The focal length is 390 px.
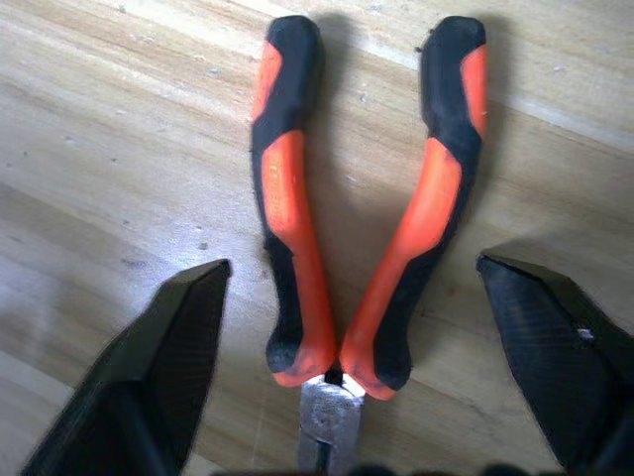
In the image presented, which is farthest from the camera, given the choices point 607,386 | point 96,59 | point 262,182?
point 96,59

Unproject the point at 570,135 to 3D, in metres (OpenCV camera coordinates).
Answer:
(0.067, -0.027, 0.100)

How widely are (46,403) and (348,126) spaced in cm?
15.1

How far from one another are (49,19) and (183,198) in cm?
7.2

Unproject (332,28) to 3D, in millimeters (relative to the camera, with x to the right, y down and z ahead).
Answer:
(5, -58, 106)

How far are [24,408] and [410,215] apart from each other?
0.16 meters

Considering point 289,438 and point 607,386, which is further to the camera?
point 289,438

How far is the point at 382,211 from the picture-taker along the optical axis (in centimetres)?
10.9

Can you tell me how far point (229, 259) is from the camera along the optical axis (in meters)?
0.12

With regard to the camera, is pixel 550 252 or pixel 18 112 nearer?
pixel 550 252

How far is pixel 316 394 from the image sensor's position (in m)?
0.11

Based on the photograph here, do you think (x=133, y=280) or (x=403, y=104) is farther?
(x=133, y=280)

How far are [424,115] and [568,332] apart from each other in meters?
0.06

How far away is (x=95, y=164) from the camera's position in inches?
4.94

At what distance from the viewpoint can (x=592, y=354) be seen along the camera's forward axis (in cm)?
6.4

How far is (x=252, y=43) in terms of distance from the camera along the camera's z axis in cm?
11.1

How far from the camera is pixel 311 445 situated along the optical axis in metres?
0.11

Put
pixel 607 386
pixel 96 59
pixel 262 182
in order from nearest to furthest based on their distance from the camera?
pixel 607 386 → pixel 262 182 → pixel 96 59

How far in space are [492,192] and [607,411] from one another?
5.9 cm

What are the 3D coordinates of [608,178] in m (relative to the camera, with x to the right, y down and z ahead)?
(0.076, -0.016, 0.100)

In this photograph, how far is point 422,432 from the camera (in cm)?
11.6

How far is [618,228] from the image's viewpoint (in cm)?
10.1

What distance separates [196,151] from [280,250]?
0.04 meters
